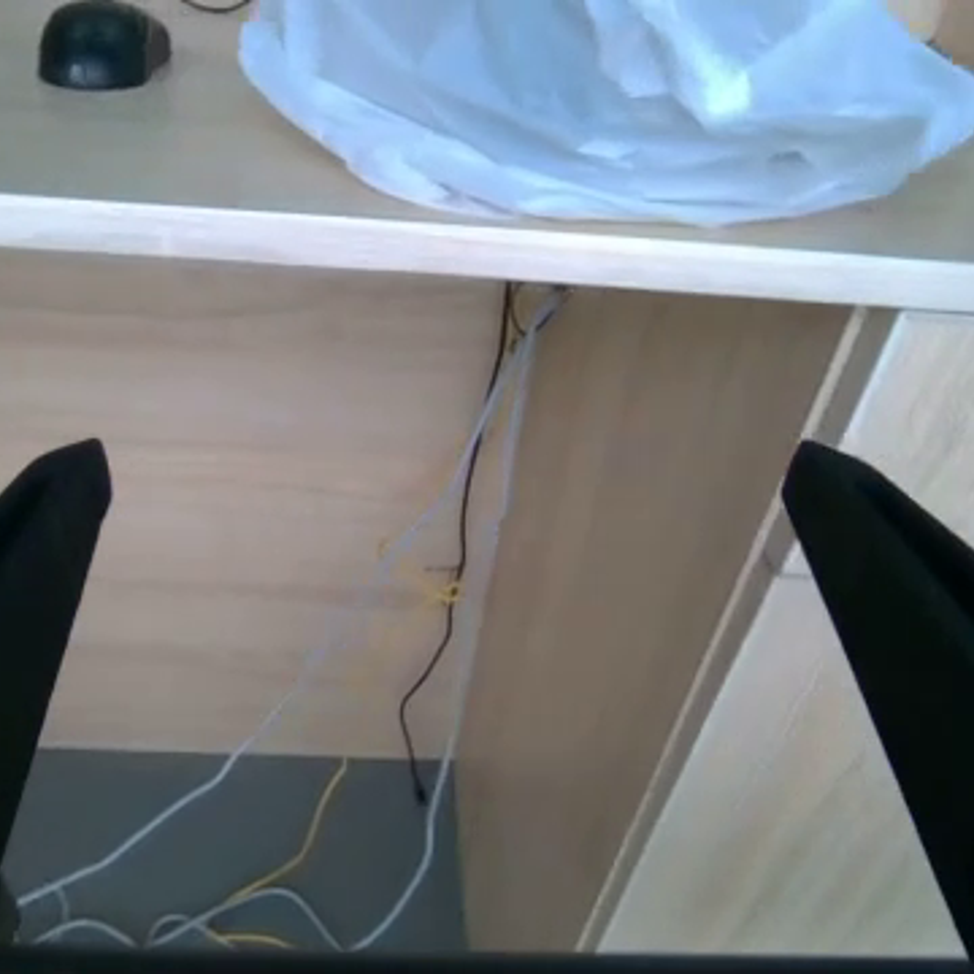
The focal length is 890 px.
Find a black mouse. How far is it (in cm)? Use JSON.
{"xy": [133, 52], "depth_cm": 42.2}
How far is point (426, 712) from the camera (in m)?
1.163
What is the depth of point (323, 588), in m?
1.044
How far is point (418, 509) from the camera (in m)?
0.971
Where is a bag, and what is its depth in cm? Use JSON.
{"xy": [710, 112], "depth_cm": 25.5}
